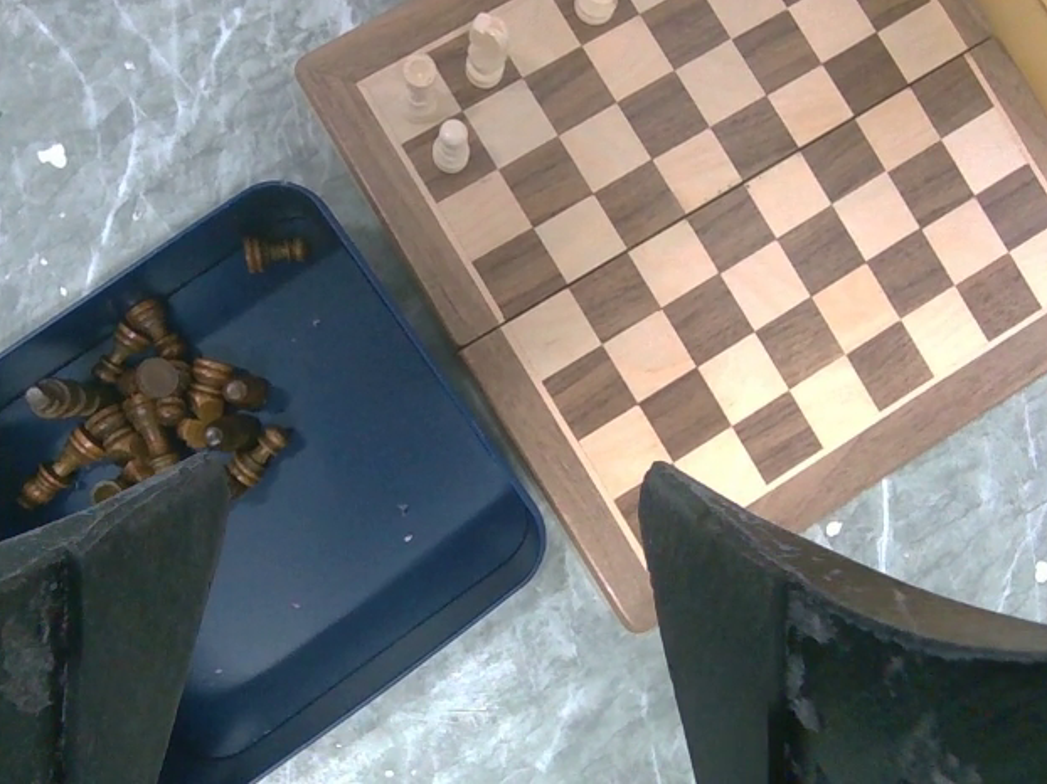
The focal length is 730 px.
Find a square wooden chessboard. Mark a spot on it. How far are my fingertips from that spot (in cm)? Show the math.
Where the fingertips would meet: at (431, 470), depth ≈ 14.9 cm
Square wooden chessboard: at (763, 249), depth ≈ 32.0 cm
Ahead = object depth - fingertip depth = 32.0 - 14.9 = 17.1 cm
Right of the fingertips ≈ 14.0 cm
Down from the fingertips ≈ -7.7 cm
Straight-line distance = √(ahead² + right² + down²) = √(17.1² + 14.0² + (-7.7)²) = 23.4 cm
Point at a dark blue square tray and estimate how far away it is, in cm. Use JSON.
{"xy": [386, 530], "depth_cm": 32.6}
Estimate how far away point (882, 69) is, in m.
0.33
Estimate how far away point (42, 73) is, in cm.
32.9
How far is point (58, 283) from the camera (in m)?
0.33
